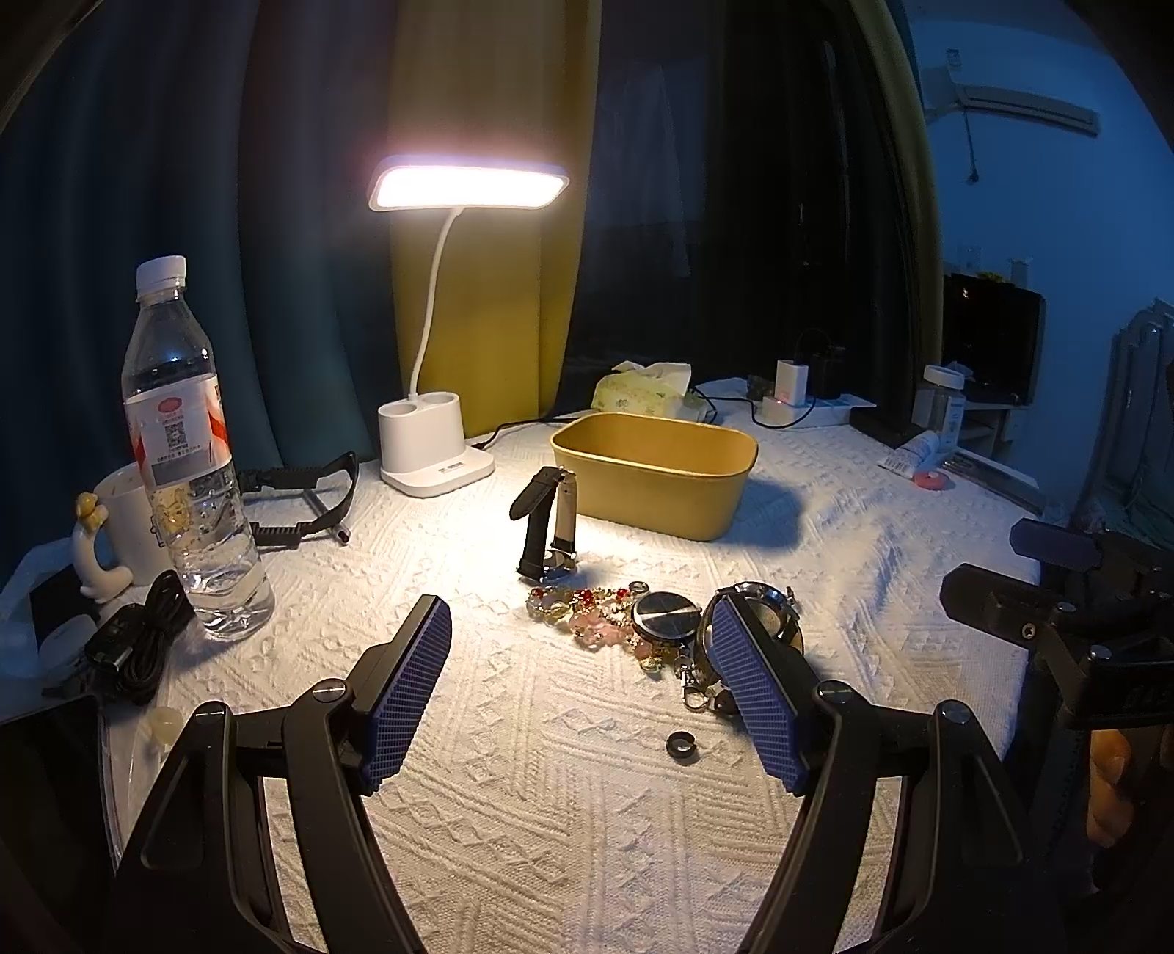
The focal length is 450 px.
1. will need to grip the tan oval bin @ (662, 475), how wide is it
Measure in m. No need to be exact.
0.14 m
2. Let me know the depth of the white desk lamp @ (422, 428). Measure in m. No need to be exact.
Somewhere near 0.42 m.
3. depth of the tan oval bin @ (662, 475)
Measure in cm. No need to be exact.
Maybe 31 cm.
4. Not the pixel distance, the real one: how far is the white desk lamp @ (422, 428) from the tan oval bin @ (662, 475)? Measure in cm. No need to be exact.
Around 24 cm, point to point.
